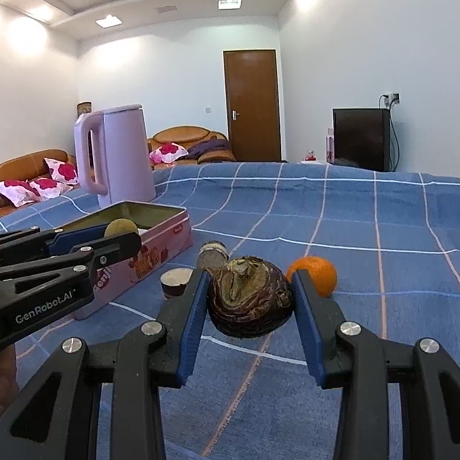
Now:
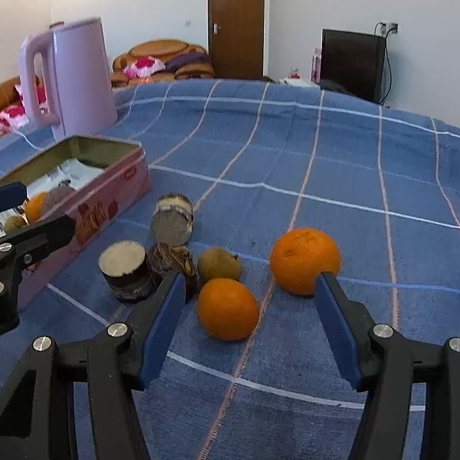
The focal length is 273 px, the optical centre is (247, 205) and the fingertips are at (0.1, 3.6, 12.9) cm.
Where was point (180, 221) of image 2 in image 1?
[219, 258]
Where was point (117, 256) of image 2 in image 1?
[175, 276]
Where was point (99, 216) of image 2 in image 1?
[154, 257]
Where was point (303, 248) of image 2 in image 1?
[307, 265]
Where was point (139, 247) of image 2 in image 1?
[191, 270]
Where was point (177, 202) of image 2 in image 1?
[217, 245]
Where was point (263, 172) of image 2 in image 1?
[281, 230]
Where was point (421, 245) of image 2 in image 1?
[408, 266]
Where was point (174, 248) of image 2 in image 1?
[216, 270]
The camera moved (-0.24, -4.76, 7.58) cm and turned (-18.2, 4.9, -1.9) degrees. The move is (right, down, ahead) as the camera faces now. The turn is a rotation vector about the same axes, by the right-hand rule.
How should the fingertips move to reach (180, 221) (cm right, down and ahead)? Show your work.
In image 1: (219, 258)
Lens distortion: small
Without the rotation = (219, 258) rotated by (18.2, -4.9, 1.9) degrees = (195, 169)
Parallax in y = 169 - 221 = -52 px
Pixels from centre = 169 - 205 = -36 px
Depth = (focal length · move down - pixels from centre · move ahead) / parallax = (273 · (-4.76) - (-36) · 7.58) / (-52) = (-1299.48 - (-272.88)) / (-52) = -1026.6 / (-52) = 19.7 cm
Right of the camera = (x - centre x) · depth / focal length = (180 - 247) · 19.7 / 273 = -4.8 cm
Down from the camera = (y - centre y) · depth / focal length = (221 - 205) · 19.7 / 273 = 1.2 cm
From the fingertips = (right, down, depth) - fingertips = (-4.8, 1.2, 19.7) - (0.1, 3.6, 12.9) = (-4.9, -2.4, 6.8) cm
Between the fingers? no
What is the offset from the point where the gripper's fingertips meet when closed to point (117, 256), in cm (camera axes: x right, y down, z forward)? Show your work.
In image 1: (175, 276)
Lens distortion: noticeable, but triangulation still works here
Without the rotation = (175, 276) rotated by (18.2, -4.9, 1.9) degrees = (151, 186)
Parallax in y = 186 - 256 = -70 px
Pixels from centre = 186 - 205 = -19 px
Depth = (focal length · move down - pixels from centre · move ahead) / parallax = (273 · (-4.76) - (-19) · 7.58) / (-70) = (-1299.48 - (-144.02)) / (-70) = -1155.46 / (-70) = 16.5 cm
Right of the camera ≈ -8.6 cm
Down from the camera ≈ 3.4 cm
From the fingertips = (right, down, depth) - fingertips = (-8.6, 3.4, 16.5) - (0.1, 3.6, 12.9) = (-8.7, -0.2, 3.6) cm
Between the fingers? no
